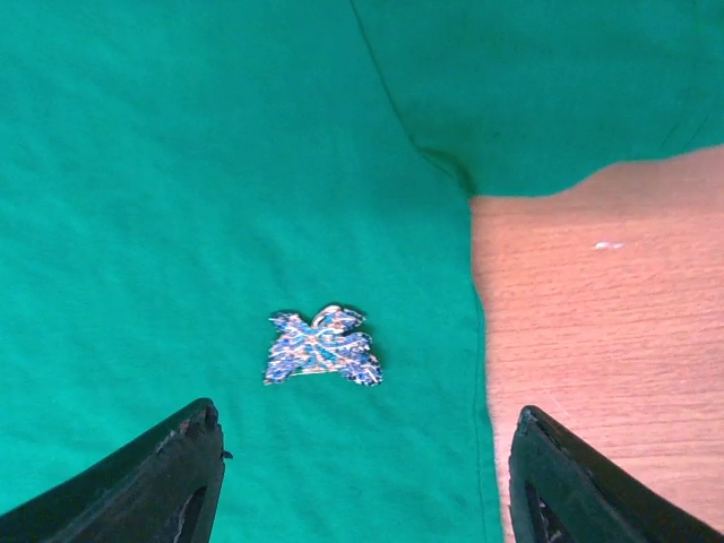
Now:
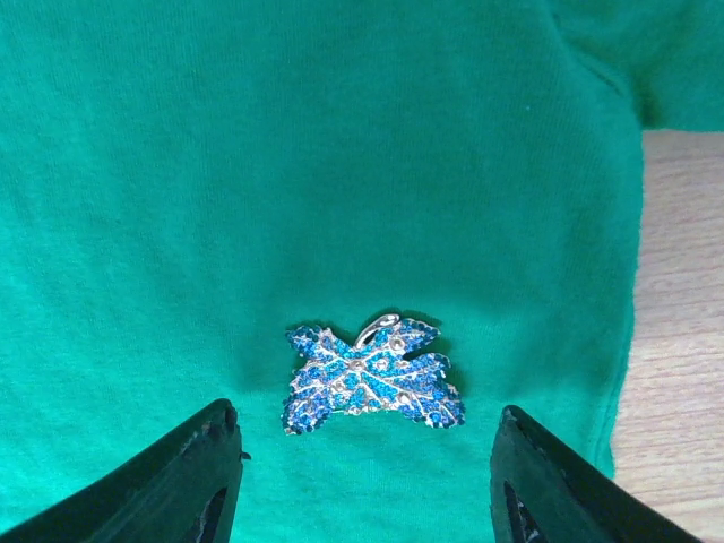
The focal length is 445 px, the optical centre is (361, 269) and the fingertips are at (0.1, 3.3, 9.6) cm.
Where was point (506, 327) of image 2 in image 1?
[406, 317]
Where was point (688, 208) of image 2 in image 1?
[515, 244]
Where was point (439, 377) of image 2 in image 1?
[365, 349]
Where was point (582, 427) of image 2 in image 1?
[460, 389]
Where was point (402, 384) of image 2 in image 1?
[340, 352]
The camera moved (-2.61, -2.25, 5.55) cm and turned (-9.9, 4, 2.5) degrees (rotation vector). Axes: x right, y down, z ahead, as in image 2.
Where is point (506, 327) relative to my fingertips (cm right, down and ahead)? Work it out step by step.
Match in image 1: (406, 317)
Lens distortion: small
With the camera's turn undone = (406, 317) rotated by (9.9, -4, -2.5) degrees = (375, 239)
Shift in x = 375 - 506 = -131 px
Pixels from centre = 375 - 361 = 14 px
Depth = (focal length * move right - pixels from centre * move ahead) / shift = (445 * (-2.61) - 14 * 5.55) / (-131) = (-1161.45 - 77.7) / (-131) = -1239.15 / (-131) = 9.5 cm
Right of the camera = (x - centre x) * depth / focal length = (506 - 361) * 9.5 / 445 = 3.1 cm
Down from the camera = (y - centre y) * depth / focal length = (327 - 269) * 9.5 / 445 = 1.2 cm
Offset = (right, down, depth) - fingertips = (3.1, 1.2, 9.5) - (0.1, 3.3, 9.6) = (3.0, -2.1, -0.1) cm
Between the fingers? maybe
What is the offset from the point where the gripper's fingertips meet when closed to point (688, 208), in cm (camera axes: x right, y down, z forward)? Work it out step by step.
Match in image 1: (515, 244)
Lens distortion: small
With the camera's turn undone = (515, 244) rotated by (9.9, -4, -2.5) degrees = (482, 161)
Shift in x = 482 - 688 = -206 px
Pixels from centre = 482 - 361 = 121 px
Depth = (focal length * move right - pixels from centre * move ahead) / shift = (445 * (-2.61) - 121 * 5.55) / (-206) = (-1161.45 - 671.55) / (-206) = -1833 / (-206) = 8.9 cm
Right of the camera = (x - centre x) * depth / focal length = (688 - 361) * 8.9 / 445 = 6.5 cm
Down from the camera = (y - centre y) * depth / focal length = (208 - 269) * 8.9 / 445 = -1.2 cm
Offset = (right, down, depth) - fingertips = (6.5, -1.2, 8.9) - (0.1, 3.3, 9.6) = (6.4, -4.5, -0.7) cm
Between the fingers? no
